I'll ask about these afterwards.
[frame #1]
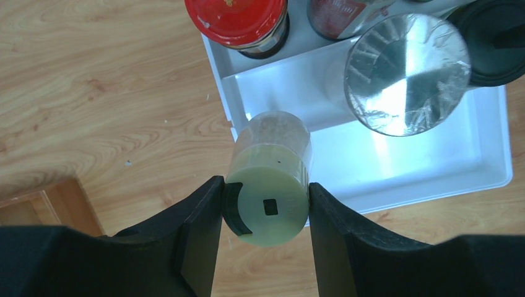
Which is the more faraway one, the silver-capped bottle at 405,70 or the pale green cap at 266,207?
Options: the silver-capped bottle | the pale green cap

the silver-capped bottle

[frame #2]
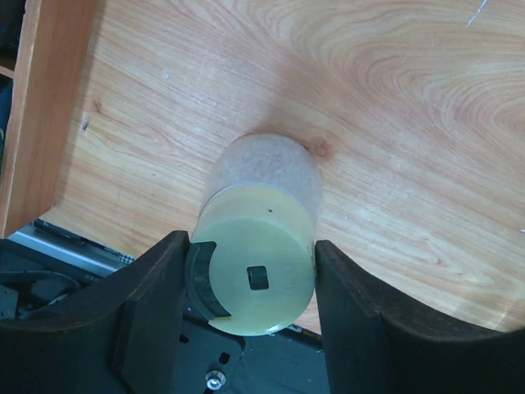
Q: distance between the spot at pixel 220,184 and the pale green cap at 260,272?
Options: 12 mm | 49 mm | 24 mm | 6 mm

49 mm

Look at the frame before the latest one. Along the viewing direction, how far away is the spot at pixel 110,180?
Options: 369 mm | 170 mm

369 mm

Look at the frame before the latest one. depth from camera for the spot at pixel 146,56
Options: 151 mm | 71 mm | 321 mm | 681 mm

321 mm

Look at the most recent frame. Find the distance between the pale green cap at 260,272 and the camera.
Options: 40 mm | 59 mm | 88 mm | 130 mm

130 mm

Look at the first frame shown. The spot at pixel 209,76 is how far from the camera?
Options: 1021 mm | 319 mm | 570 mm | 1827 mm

319 mm

